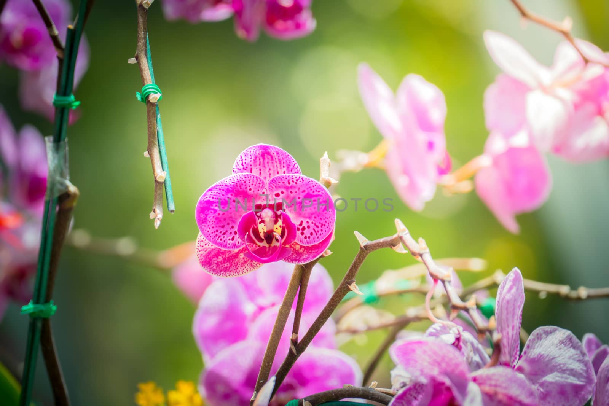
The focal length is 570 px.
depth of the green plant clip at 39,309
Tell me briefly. It's 32.9 cm away.
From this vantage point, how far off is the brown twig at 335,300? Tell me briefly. About 30.9 cm from the camera.
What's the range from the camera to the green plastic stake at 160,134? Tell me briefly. The green plastic stake at 160,134 sits about 31.5 cm away.
